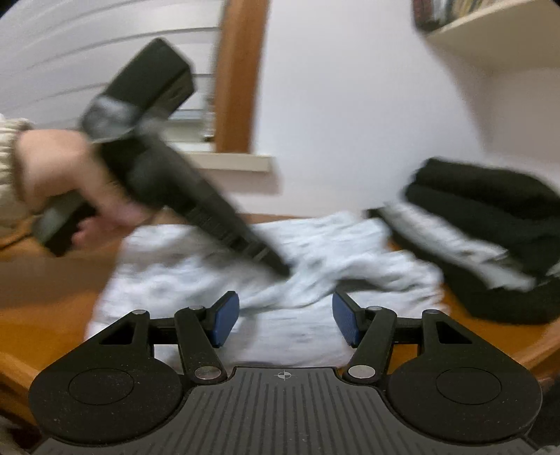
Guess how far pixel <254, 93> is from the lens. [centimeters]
approx. 43.4 centimeters

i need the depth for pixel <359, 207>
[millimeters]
approx. 515 millimeters

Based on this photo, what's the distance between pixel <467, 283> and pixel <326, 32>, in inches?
approx. 20.5 inches

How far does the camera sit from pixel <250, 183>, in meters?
approx. 0.518 meters

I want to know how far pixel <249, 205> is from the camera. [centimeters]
approx. 53.3 centimeters

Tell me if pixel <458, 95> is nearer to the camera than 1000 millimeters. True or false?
true

